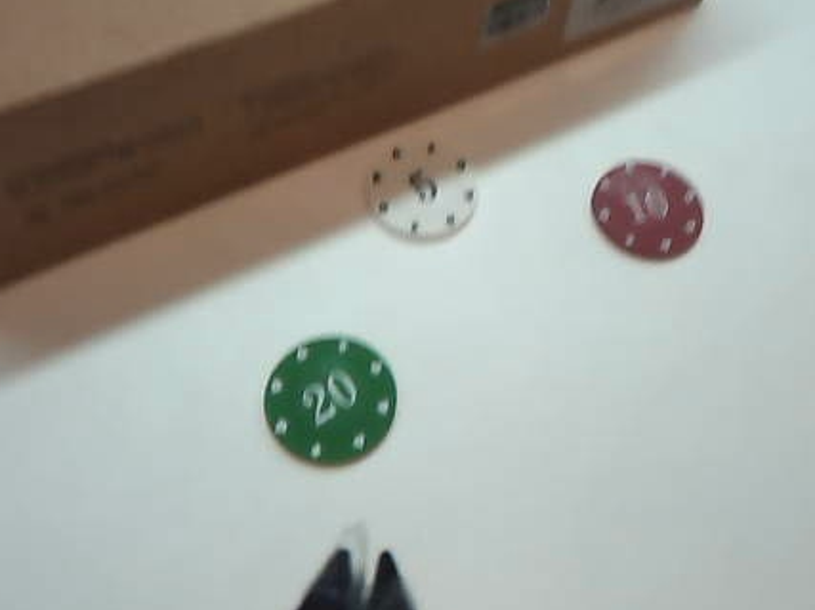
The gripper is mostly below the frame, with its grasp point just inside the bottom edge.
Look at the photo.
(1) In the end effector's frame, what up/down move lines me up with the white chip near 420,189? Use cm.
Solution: 4.8 centimetres down
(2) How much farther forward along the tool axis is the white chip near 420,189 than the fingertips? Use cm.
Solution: 20.1 centimetres
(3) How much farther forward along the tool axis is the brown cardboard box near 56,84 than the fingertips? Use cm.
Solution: 14.5 centimetres
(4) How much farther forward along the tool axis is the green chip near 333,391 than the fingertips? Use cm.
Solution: 13.6 centimetres
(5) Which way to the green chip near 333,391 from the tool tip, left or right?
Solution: left
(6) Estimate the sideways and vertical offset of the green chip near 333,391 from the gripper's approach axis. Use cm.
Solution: 2.5 centimetres to the left, then 8.3 centimetres down
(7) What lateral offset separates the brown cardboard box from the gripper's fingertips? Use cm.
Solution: 9.0 centimetres to the left
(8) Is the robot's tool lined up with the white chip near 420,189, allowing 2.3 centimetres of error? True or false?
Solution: false
